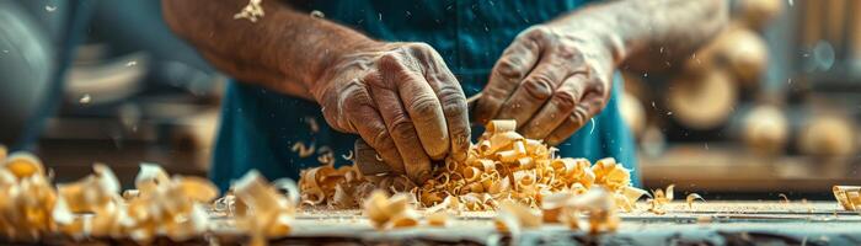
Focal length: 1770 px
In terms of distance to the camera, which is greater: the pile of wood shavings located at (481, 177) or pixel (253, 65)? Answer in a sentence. My answer is pixel (253, 65).
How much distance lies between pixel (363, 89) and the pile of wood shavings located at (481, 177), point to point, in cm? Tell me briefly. About 12 centimetres, straight-line.
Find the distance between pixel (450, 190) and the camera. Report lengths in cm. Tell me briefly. Somewhere near 142 centimetres.
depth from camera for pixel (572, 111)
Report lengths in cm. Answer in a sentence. That's 160 centimetres.
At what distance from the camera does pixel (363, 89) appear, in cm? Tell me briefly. About 145 centimetres.
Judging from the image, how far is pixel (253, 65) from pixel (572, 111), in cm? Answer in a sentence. I'd say 39 centimetres.
